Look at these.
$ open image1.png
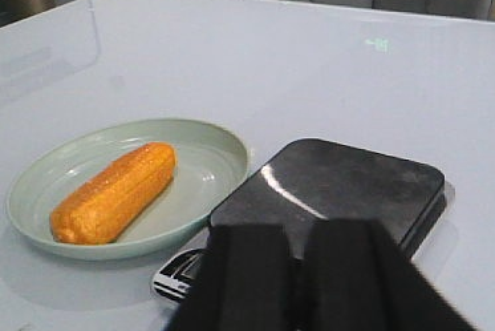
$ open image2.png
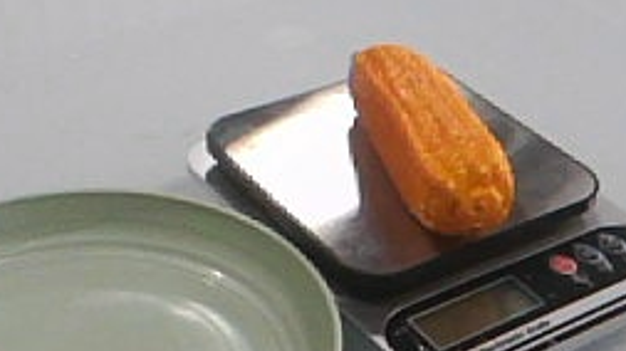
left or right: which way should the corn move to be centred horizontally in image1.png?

Right.

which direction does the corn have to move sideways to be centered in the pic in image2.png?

Left.

